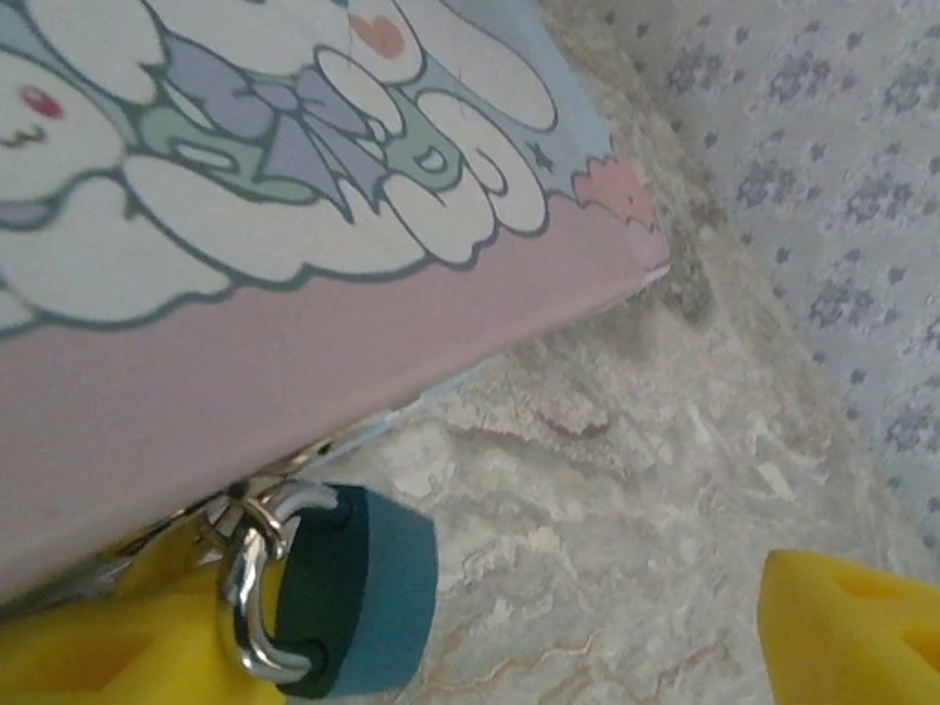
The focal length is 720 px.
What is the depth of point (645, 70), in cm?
63.8
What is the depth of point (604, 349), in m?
0.269
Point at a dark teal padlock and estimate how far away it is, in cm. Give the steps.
Position in the image: (355, 608)
Opposite edges: (318, 697), (339, 485)
Span in the image = √((339 − 318)² + (697 − 485)²) = 213 px
True span ≈ 2.3 cm
Depth = focal length × true span / span in the image = 720 × 2.3 / 213 = 7.8 cm
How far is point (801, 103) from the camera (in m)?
0.581
